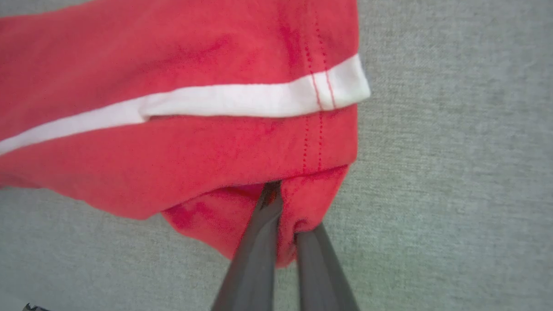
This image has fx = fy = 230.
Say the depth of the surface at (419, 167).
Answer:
around 94 mm
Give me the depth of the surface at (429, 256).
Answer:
around 96 mm
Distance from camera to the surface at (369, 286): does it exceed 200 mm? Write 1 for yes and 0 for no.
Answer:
0
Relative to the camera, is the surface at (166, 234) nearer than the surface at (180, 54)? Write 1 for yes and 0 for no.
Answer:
0
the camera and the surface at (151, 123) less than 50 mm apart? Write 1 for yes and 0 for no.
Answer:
0
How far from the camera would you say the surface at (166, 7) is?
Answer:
around 103 mm
